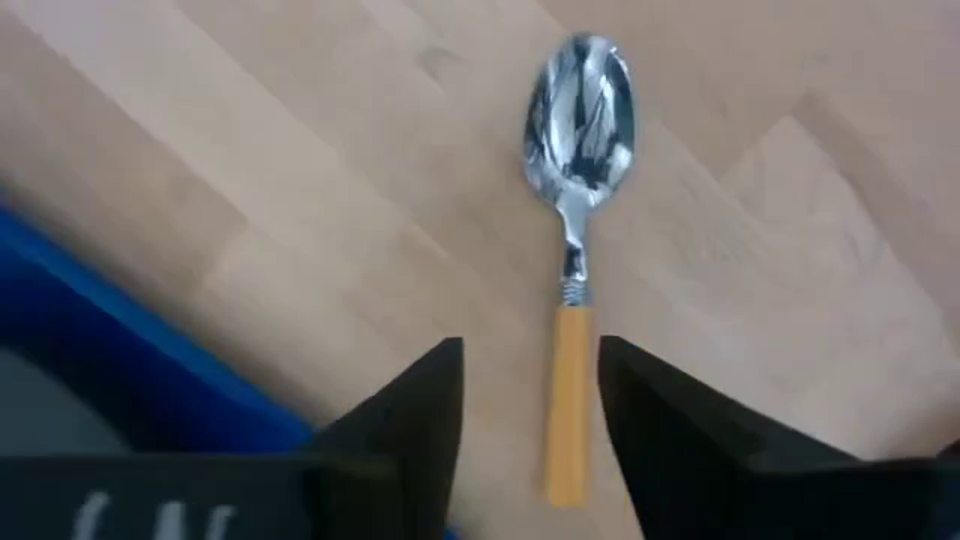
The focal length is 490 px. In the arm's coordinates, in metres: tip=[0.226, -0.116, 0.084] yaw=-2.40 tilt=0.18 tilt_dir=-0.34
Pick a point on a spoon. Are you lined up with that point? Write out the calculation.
Spoon: pixel (578, 225)
Going straight down, the gripper lands at: (527, 276)
Gap right in the image: about 0.019 m
Gap up in the image: about 0.021 m
Image right, in the arm's axes = (cos(yaw), sin(yaw)) = (cos(-2.40), sin(-2.40)) = (-0.737, -0.675)
Image up, in the arm's axes = (-sin(yaw), cos(yaw)) = (0.675, -0.737)
Move = gap right * image right + gap up * image up = 0.019 * (-0.737, -0.675) + 0.021 * (0.675, -0.737) = (0.000, -0.028) m
Goal = tip + move = (0.226, -0.116) + (0.000, -0.028) = (0.226, -0.144) m
Distance to move = sqrt(0.000^2 + (-0.028)^2) = 0.028 m
Lined up (within 0.02 m)? 0.028 >= 0.02, so no
